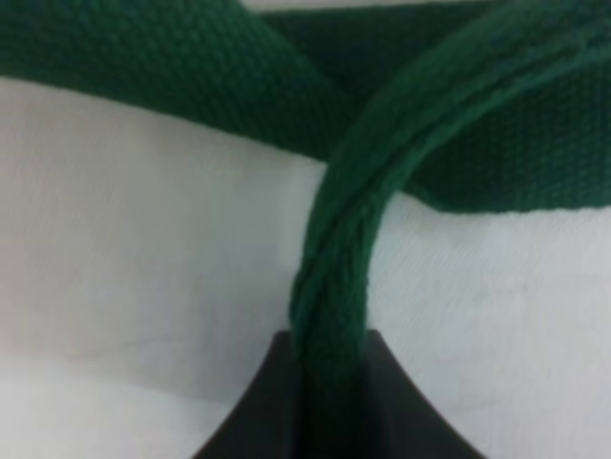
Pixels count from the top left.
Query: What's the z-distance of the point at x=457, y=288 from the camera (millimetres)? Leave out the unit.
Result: 143
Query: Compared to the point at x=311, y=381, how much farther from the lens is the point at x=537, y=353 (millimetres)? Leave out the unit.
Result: 42
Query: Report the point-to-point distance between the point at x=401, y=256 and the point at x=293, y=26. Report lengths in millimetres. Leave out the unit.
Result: 58
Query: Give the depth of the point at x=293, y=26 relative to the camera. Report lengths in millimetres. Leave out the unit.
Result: 122
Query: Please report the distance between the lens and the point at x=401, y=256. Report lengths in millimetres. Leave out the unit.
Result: 140
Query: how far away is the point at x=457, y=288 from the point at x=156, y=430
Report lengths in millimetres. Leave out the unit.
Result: 85
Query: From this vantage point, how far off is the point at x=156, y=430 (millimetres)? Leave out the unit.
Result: 150
